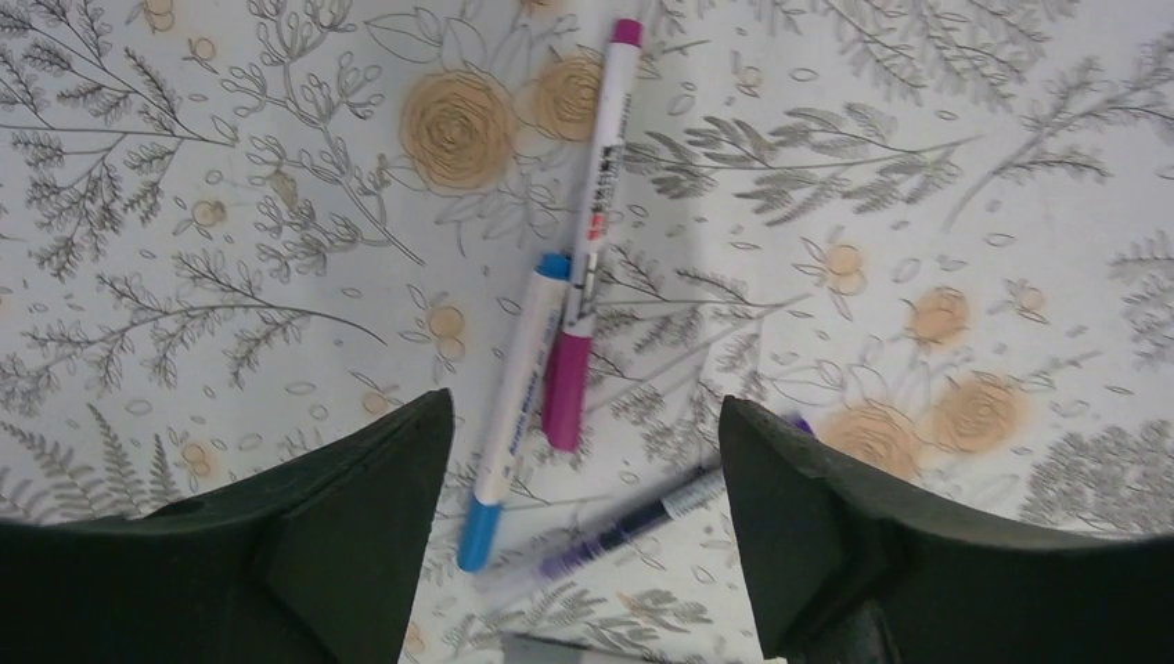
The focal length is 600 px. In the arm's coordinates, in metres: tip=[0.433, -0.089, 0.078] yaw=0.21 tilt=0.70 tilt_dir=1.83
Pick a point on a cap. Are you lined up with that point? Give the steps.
Cap: pixel (482, 518)
Where the gripper would land, going straight down: (591, 364)
Gap right in the image ≈ -0.040 m
Gap up in the image ≈ -0.058 m
Image right, in the arm's axes = (cos(yaw), sin(yaw)) = (cos(0.21), sin(0.21)) = (0.978, 0.208)
Image up, in the arm's axes = (-sin(yaw), cos(yaw)) = (-0.208, 0.978)
Move = gap right · image right + gap up · image up = -0.040 · (0.978, 0.208) + (-0.058) · (-0.208, 0.978) = (-0.027, -0.065) m
New position = tip + move = (0.433, -0.089) + (-0.027, -0.065) = (0.406, -0.154) m
Distance to move = √((-0.027)² + (-0.065)²) = 0.070 m
Lined up (within 0.02 m)? 0.070 ≥ 0.02, so no
